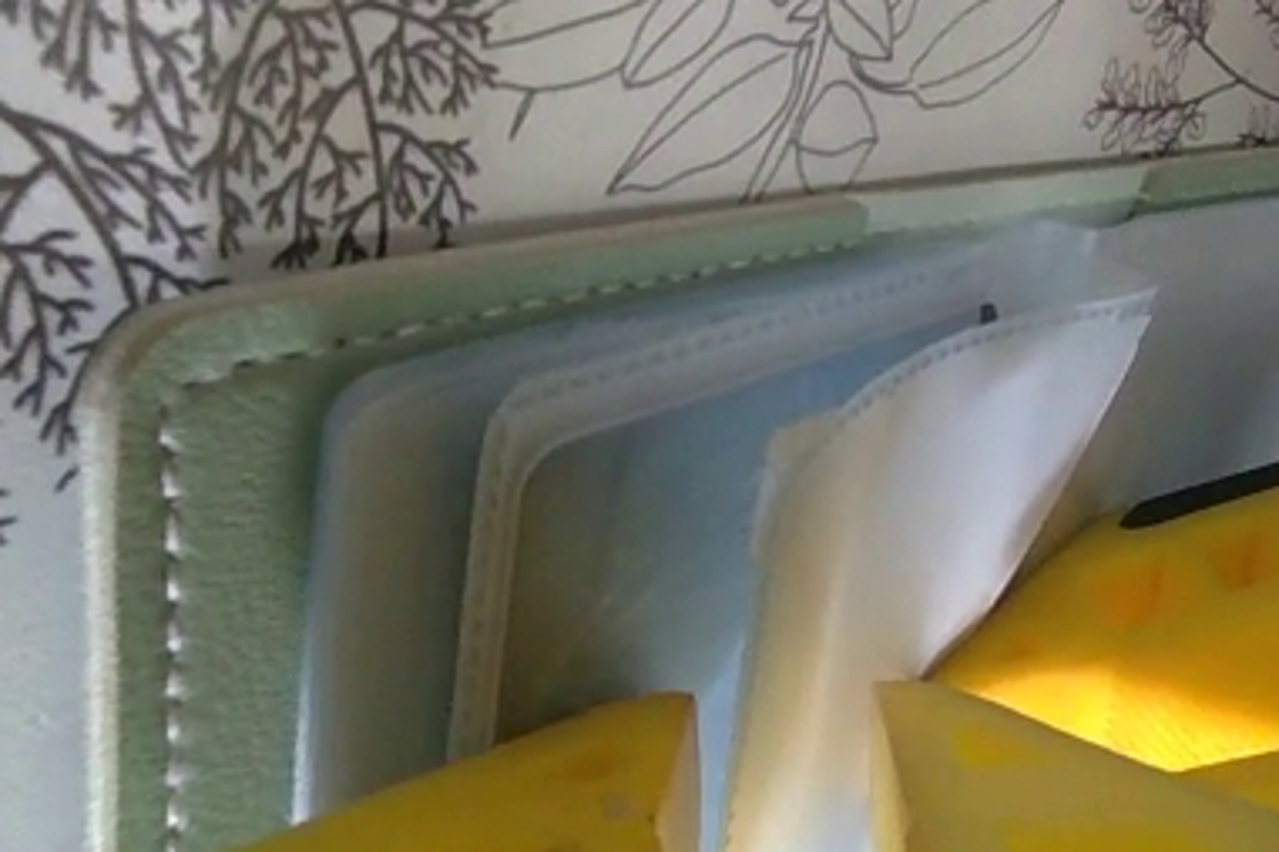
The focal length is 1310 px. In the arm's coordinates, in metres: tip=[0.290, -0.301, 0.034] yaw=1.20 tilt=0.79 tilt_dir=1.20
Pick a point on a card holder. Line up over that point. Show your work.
Card holder: pixel (139, 578)
Going straight down, the gripper lands at: (697, 685)
Offset right in the picture ≈ -0.034 m
Offset up in the picture ≈ 0.027 m
Picture right, in the arm's axes = (cos(yaw), sin(yaw)) = (cos(1.20), sin(1.20)) = (0.362, 0.932)
Picture up, in the arm's axes = (-sin(yaw), cos(yaw)) = (-0.932, 0.362)
Move = offset right × picture right + offset up × picture up = -0.034 × (0.362, 0.932) + 0.027 × (-0.932, 0.362) = (-0.037, -0.022) m
Target = tip + move = (0.290, -0.301) + (-0.037, -0.022) = (0.253, -0.323) m
Distance to move = √((-0.037)² + (-0.022)²) = 0.043 m
Lined up before moving (within 0.02 m)? 0.043 ≥ 0.02, so no
